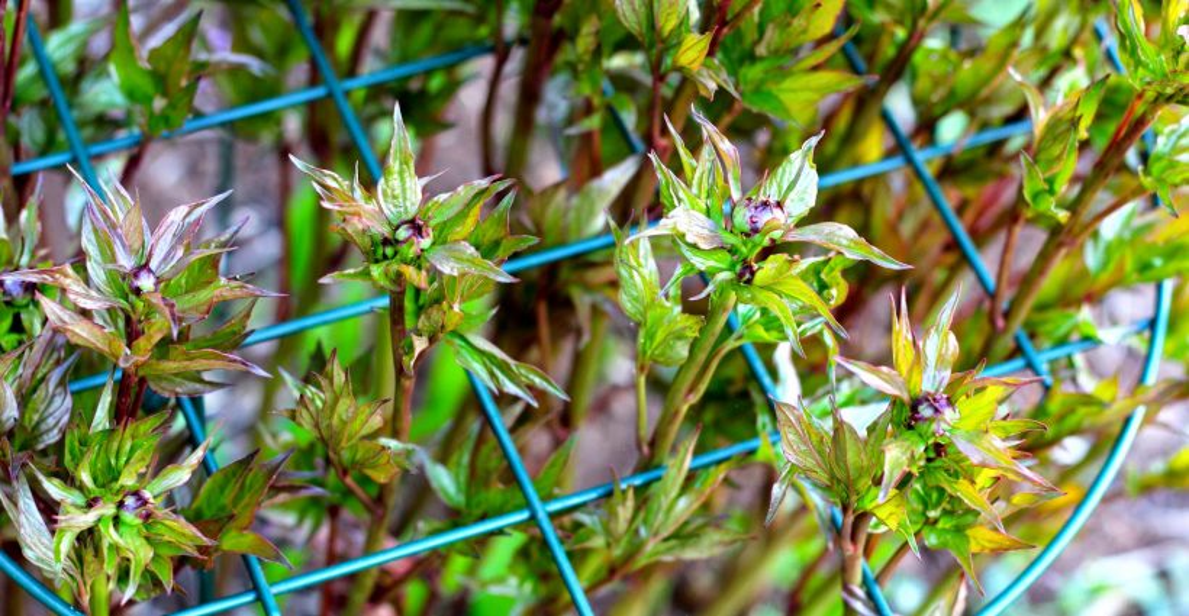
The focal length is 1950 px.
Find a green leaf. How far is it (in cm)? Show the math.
Position in the image: (843, 242)
Endpoints: (795, 228), (908, 265)
Size in pixels = √((908 - 795)² + (265 - 228)²) = 119 px
Physical size ≈ 4.2 cm
Distance from the camera = focal length × physical size / size in pixels = 1950 × 4.2 / 119 = 68.8 cm
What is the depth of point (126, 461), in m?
0.709
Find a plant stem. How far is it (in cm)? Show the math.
Position in the image: (1075, 218)
Endpoints: (991, 360), (1147, 102)
Size in pixels = √((1147 - 991)² + (360 - 102)²) = 301 px
Physical size ≈ 12.8 cm
Distance from the camera = focal length × physical size / size in pixels = 1950 × 12.8 / 301 = 82.9 cm
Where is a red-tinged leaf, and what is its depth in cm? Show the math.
Position in the image: (197, 363)
Endpoints: (142, 364), (270, 376)
Size in pixels = √((270 - 142)² + (376 - 364)²) = 129 px
Physical size ≈ 4.7 cm
Distance from the camera = focal length × physical size / size in pixels = 1950 × 4.7 / 129 = 71.0 cm
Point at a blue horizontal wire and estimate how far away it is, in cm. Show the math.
Position in the image: (592, 245)
Endpoints: (70, 383), (1027, 129)
Size in pixels = √((1027 - 70)² + (383 - 129)²) = 990 px
Physical size ≈ 42.4 cm
Distance from the camera = focal length × physical size / size in pixels = 1950 × 42.4 / 990 = 83.5 cm
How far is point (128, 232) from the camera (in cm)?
69.5
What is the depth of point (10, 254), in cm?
79.2
